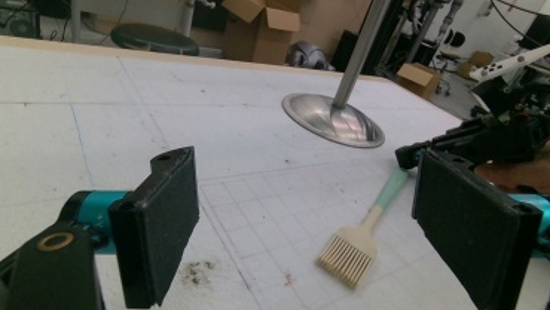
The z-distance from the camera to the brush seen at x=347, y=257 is 0.2 m.
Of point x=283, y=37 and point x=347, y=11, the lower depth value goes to point x=283, y=37.
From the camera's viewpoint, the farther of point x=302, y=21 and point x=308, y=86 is point x=302, y=21.
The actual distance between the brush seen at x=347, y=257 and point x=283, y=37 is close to 2.3 m.
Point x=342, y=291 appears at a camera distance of 0.2 m.
